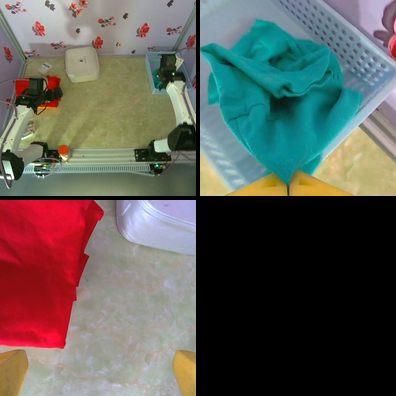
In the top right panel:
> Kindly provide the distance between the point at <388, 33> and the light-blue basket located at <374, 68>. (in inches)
2.2 inches
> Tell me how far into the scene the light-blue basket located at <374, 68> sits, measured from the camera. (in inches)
13.0 inches
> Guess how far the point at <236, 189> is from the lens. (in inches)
9.4 inches
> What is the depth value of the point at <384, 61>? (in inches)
12.1 inches
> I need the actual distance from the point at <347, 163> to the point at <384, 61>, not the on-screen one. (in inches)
6.0 inches
